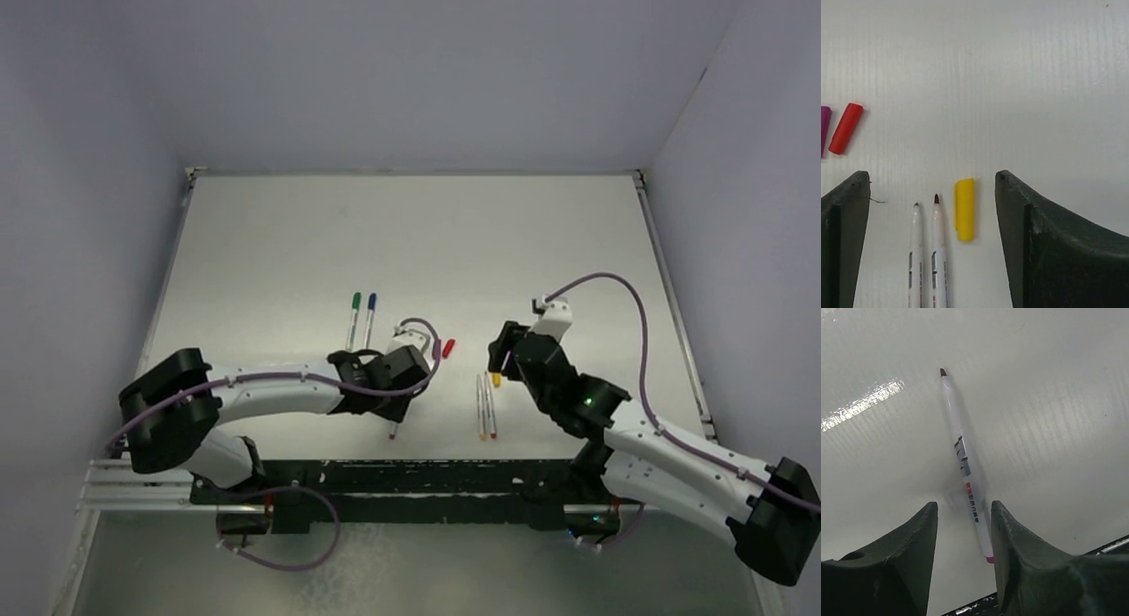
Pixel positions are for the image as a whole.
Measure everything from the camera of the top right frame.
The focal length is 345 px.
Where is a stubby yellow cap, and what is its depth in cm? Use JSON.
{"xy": [964, 209], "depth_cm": 23.0}
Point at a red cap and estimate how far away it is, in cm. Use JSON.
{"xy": [845, 127], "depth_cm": 26.2}
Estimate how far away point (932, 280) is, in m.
0.23
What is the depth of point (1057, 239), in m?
0.08
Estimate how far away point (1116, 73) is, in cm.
22.0
